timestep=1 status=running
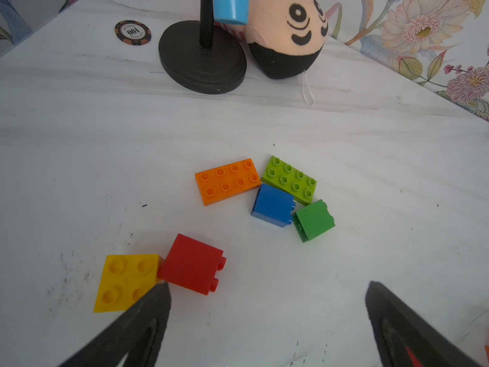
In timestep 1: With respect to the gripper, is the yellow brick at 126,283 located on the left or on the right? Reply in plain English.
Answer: Left, no doubt.
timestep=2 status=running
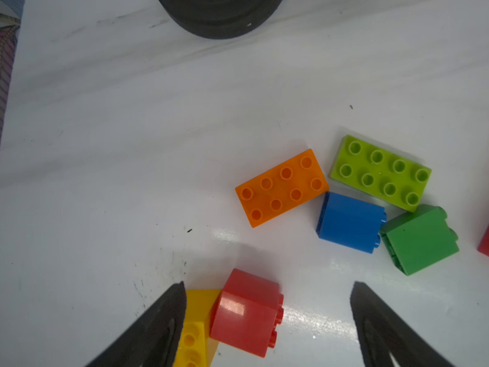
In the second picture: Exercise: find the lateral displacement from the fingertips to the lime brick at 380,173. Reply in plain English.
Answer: That's 7.8 centimeters right.
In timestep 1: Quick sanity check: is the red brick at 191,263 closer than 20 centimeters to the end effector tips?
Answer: yes
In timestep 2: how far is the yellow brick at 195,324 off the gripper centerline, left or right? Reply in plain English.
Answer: Looks like 4.6 centimeters left.
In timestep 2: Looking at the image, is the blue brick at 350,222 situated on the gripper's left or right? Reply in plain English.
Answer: The answer is right.
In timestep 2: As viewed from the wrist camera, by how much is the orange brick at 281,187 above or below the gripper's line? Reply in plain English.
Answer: Just 1.5 centimeters up.
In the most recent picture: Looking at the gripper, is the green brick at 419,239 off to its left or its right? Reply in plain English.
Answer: For the green brick at 419,239, it's right.
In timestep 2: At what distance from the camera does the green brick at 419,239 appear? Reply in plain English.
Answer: Maybe 13.8 centimeters.
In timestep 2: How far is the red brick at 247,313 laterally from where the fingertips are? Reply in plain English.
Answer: 1.5 centimeters left.
